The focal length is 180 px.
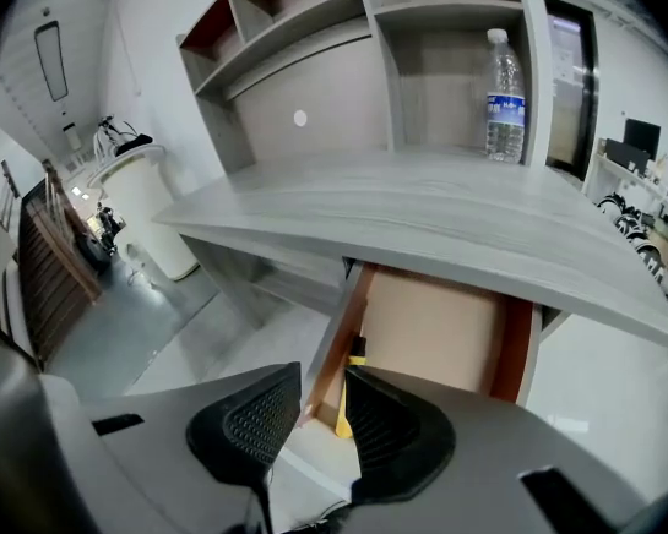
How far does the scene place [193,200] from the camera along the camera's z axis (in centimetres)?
41.5

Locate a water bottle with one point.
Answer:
(504, 92)

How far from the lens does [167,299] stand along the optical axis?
790 mm

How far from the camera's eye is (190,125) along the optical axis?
0.66 metres

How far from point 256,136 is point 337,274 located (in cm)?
69.2

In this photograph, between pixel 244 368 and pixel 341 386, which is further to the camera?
pixel 244 368

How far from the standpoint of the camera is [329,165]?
0.30 metres

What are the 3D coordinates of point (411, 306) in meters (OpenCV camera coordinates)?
(0.091, 0.046, 0.207)

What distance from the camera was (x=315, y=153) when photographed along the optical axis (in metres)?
0.49

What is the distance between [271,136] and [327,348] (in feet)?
2.30

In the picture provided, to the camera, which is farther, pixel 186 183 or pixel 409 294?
pixel 186 183

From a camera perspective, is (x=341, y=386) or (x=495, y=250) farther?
(x=341, y=386)

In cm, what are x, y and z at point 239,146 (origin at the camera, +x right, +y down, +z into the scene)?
(-36.4, -47.9, 60.4)

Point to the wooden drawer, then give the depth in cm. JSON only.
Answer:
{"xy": [446, 325], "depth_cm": 18.4}

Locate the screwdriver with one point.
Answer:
[343,424]

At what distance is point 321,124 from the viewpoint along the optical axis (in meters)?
0.46

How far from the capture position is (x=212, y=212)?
24.3 cm

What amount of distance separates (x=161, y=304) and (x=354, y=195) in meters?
1.16

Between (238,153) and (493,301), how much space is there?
0.86 meters

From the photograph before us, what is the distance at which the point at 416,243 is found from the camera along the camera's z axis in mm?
98

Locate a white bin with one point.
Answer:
[146,223]
